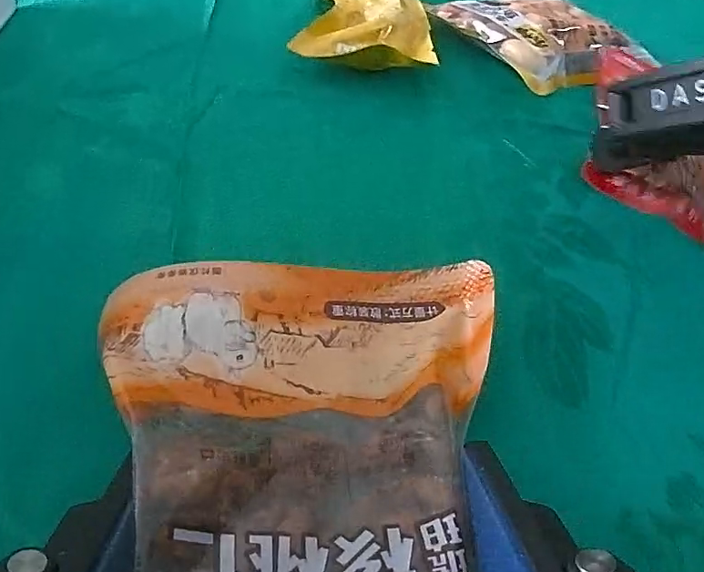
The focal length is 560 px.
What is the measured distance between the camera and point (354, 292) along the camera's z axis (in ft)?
0.403

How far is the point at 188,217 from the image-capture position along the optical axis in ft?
0.558

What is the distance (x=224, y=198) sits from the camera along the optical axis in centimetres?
17.7

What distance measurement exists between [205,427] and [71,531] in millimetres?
34

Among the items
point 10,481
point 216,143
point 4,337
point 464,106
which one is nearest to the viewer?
point 10,481

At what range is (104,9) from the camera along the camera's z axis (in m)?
0.260

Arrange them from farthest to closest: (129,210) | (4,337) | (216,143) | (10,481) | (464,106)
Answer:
(464,106) → (216,143) → (129,210) → (4,337) → (10,481)

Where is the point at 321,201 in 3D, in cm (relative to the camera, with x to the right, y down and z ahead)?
(-1.0, -2.7, 18.2)

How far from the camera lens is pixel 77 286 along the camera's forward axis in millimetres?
149

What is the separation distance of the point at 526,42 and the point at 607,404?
0.176 metres

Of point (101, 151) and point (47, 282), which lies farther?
point (101, 151)

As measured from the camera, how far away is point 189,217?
17.0 centimetres

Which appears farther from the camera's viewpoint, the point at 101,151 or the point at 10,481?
the point at 101,151

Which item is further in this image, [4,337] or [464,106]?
[464,106]

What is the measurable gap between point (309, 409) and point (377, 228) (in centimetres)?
8.3

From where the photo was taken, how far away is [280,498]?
9.6 centimetres

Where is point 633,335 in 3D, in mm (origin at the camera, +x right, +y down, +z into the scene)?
(92, 15, 166)

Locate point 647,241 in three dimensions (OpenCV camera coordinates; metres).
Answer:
(0.114, -0.018, 0.196)

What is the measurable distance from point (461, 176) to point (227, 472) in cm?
14.2

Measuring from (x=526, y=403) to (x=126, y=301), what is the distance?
0.105 m

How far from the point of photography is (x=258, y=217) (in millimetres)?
174

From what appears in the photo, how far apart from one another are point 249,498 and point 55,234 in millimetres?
113

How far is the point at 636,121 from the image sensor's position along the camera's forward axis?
0.515ft
